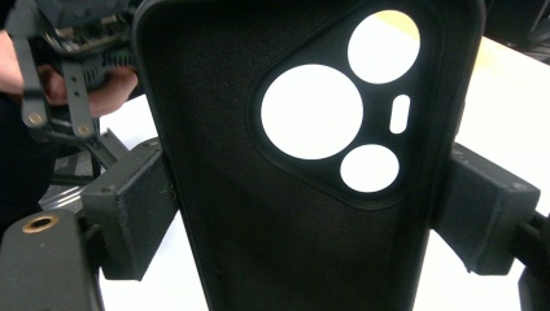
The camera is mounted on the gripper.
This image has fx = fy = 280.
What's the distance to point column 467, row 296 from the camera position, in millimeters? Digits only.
212

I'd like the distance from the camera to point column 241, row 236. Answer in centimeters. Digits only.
8.9

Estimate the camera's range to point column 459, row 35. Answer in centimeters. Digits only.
6.3

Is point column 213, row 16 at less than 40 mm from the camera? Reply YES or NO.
NO

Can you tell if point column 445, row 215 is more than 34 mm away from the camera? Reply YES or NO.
YES

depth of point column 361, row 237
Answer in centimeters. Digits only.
8.6

